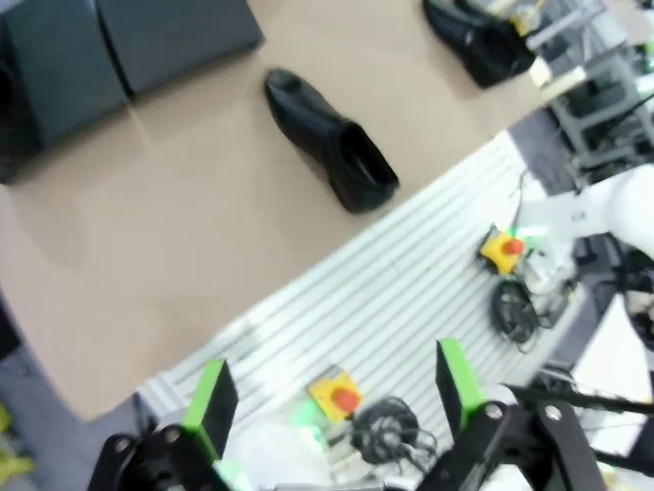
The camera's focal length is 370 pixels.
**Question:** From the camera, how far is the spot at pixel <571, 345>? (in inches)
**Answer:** It's 75.8 in away.

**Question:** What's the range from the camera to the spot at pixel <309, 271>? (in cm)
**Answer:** About 68.3 cm.

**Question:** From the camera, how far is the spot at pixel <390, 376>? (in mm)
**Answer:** Roughly 719 mm.

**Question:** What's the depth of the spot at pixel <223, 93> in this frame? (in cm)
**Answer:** Roughly 52.0 cm.

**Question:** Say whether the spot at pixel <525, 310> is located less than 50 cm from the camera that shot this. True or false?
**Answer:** False.

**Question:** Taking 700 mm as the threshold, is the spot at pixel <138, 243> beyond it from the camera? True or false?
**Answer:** False.

